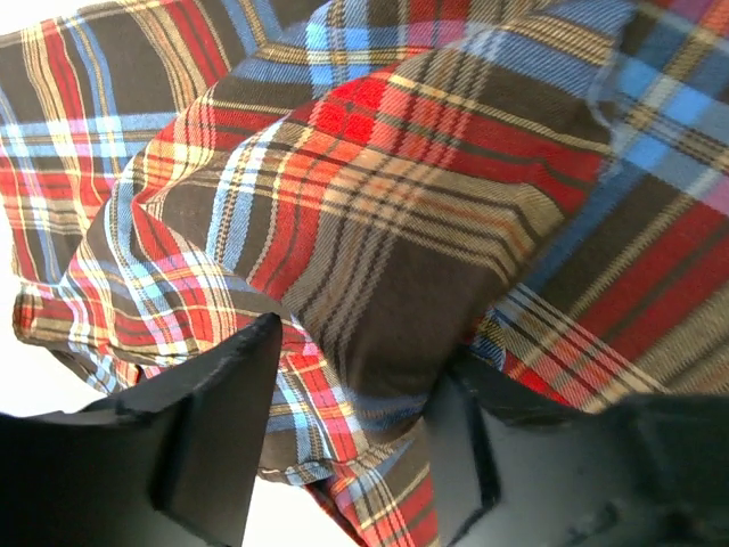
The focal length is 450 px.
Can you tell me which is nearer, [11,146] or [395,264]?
[395,264]

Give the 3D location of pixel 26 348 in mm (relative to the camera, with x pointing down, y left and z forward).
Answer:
(65, 312, 409)

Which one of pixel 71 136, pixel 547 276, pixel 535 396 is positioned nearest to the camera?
pixel 535 396

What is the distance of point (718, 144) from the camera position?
4.16 inches

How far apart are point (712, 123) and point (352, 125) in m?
0.087

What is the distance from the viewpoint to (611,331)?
128 millimetres

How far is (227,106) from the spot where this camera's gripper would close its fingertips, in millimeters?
93

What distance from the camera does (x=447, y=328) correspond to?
0.109 metres

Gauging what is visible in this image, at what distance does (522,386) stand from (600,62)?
3.05 inches

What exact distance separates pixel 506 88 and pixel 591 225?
0.148ft

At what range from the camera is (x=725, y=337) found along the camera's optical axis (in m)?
0.112

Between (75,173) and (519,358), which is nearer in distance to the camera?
(519,358)

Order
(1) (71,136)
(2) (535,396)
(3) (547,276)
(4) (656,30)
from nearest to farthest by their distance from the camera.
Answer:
1. (2) (535,396)
2. (4) (656,30)
3. (3) (547,276)
4. (1) (71,136)

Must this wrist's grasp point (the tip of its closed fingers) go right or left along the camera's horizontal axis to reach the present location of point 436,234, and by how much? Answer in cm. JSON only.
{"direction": "right", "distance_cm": 2.4}

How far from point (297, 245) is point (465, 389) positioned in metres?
0.060

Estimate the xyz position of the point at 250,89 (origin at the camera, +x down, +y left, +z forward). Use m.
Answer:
(-0.067, 0.041, 0.158)

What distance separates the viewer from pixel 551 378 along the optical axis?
0.140 metres

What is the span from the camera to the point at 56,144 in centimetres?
26.5

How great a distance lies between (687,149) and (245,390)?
12.3 cm

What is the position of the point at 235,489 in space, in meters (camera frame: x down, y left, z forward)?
(0.047, 0.029, 0.099)

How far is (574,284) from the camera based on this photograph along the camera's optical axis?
0.130 m

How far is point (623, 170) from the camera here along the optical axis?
0.115 metres

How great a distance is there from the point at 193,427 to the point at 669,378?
0.121 meters

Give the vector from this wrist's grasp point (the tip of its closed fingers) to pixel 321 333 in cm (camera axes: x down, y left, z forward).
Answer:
(-0.2, 0.5, -3.2)

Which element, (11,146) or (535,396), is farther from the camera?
(11,146)

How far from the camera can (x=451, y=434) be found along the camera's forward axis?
81 mm

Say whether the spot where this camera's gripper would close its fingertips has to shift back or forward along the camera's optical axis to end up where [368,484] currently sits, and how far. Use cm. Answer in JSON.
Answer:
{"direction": "forward", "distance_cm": 5.4}
